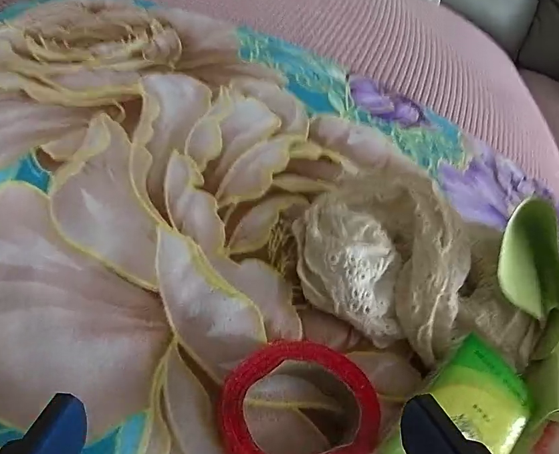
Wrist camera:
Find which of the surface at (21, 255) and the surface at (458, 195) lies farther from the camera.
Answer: Looks like the surface at (458, 195).
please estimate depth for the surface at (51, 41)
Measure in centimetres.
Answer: 23.8 cm, roughly.
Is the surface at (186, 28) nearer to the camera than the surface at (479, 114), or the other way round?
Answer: That would be the surface at (186, 28).
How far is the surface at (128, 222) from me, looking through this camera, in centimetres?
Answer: The surface at (128, 222) sits about 16.4 cm away.
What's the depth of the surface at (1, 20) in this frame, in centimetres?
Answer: I'd estimate 25.2 cm.
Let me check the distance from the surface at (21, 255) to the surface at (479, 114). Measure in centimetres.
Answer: 40.2 cm or so.
